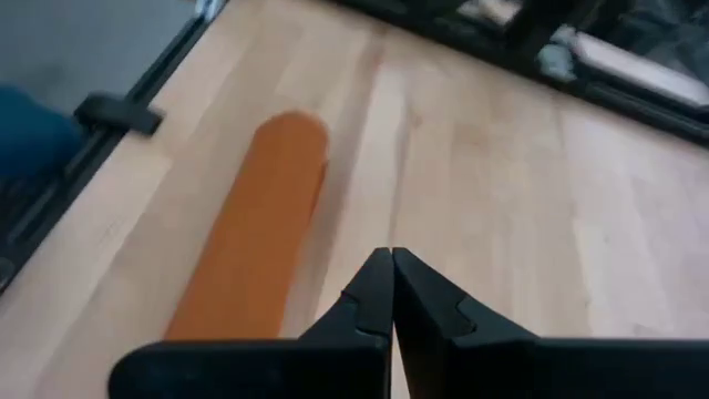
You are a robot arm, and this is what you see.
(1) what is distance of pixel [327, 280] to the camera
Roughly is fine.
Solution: 27 centimeters
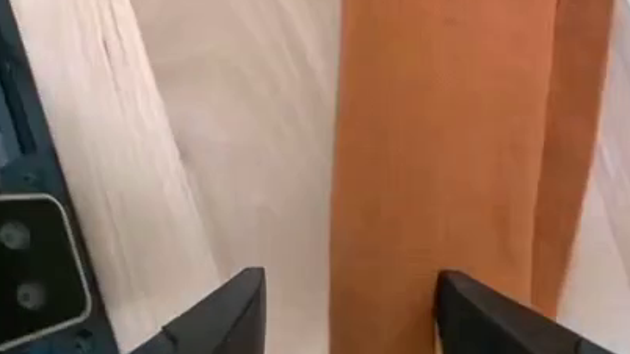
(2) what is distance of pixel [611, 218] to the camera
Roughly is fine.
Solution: 15 centimeters
